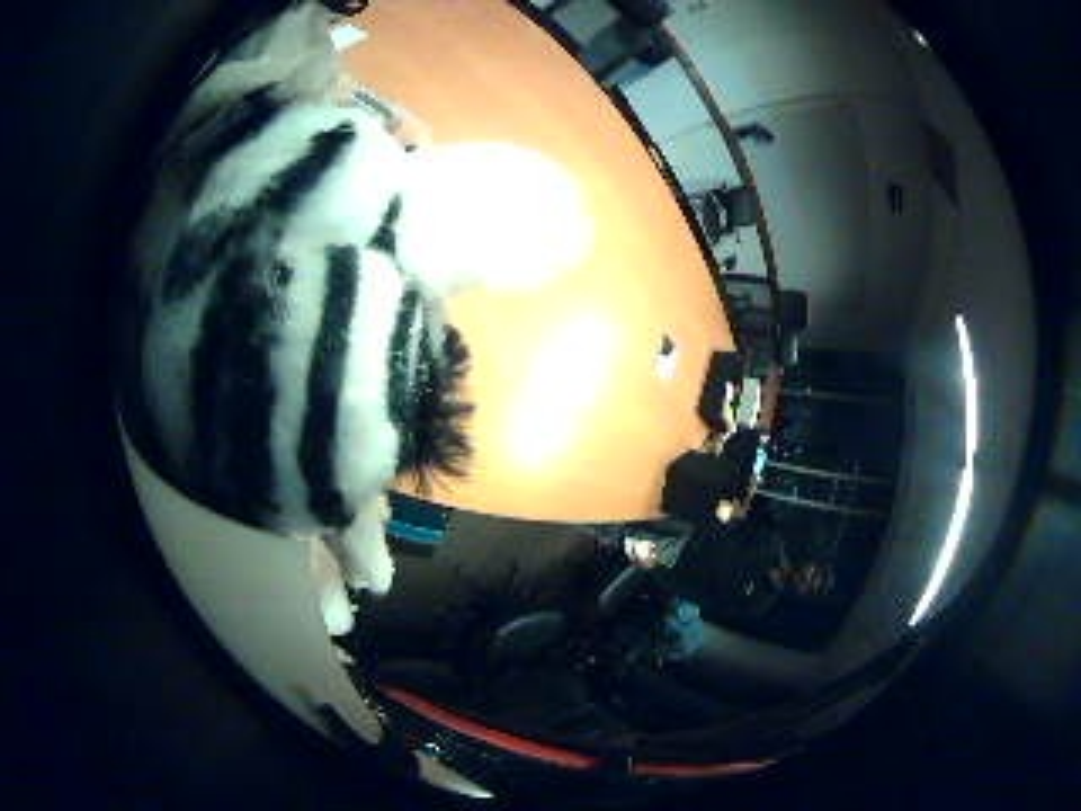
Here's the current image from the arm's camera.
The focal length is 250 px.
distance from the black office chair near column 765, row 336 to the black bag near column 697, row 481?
127.1 centimeters.
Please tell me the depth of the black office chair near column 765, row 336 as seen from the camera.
159.2 centimeters.
